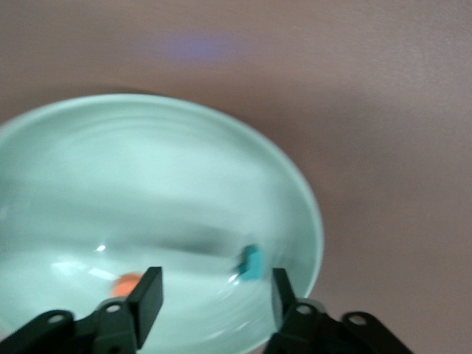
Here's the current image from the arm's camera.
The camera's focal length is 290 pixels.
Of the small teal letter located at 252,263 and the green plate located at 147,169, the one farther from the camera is the small teal letter.
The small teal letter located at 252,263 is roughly seventeen millimetres across.
